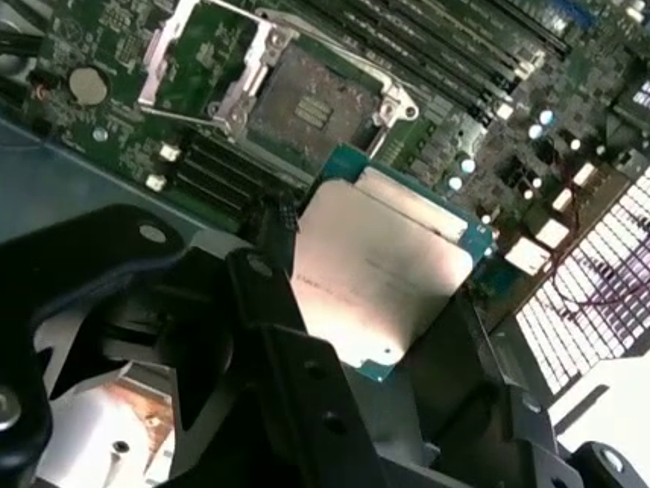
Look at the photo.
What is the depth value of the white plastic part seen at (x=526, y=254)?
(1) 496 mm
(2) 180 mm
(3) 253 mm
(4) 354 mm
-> (4) 354 mm
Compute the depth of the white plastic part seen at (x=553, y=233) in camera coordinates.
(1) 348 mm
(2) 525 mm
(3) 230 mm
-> (1) 348 mm
